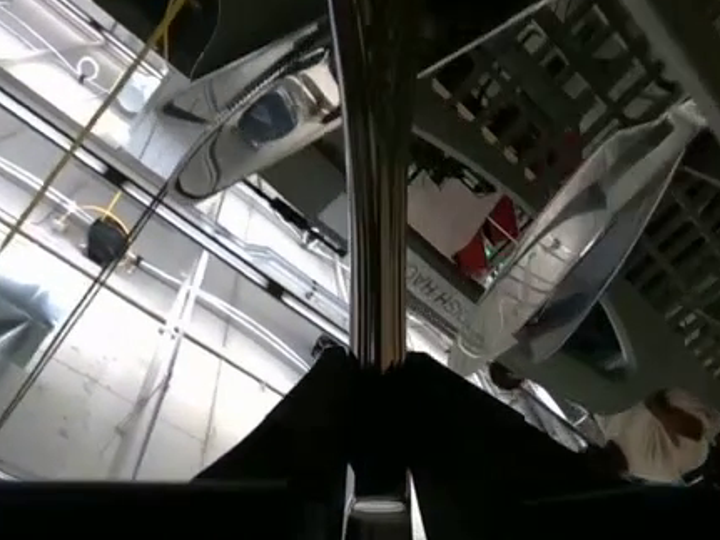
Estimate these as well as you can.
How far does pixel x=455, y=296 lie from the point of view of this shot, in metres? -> 0.21 m
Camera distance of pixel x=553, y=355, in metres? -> 0.23 m
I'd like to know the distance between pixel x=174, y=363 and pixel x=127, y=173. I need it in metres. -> 1.04 m
